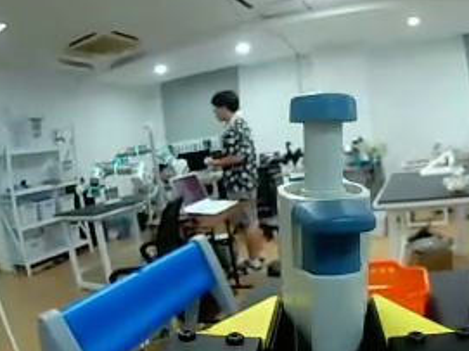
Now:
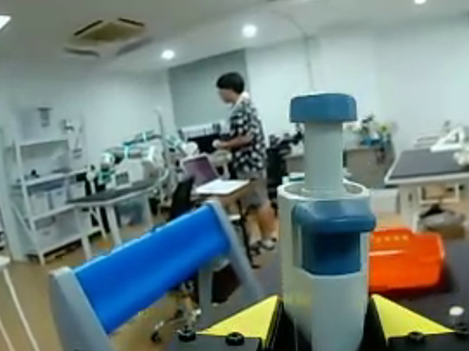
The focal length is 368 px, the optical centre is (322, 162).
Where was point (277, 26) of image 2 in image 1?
[270, 45]
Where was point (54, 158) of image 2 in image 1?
[44, 169]
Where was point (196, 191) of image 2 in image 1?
[185, 210]
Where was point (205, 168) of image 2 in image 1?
[194, 187]
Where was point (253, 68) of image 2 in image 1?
[245, 85]
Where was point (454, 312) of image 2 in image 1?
hidden
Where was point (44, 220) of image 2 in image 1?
[32, 231]
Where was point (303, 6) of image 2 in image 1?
[297, 25]
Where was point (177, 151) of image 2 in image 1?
[167, 168]
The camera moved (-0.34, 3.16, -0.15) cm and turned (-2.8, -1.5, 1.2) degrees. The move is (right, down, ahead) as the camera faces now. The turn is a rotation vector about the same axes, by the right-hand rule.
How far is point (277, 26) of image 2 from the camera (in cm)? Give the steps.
Same point in image 1: (270, 45)
Lens distortion: too large to triangulate
Depth by eye: about 483.6 cm
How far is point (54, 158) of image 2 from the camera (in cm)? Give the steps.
Same point in image 1: (44, 169)
Lens distortion: too large to triangulate
Depth by eye: about 395.3 cm
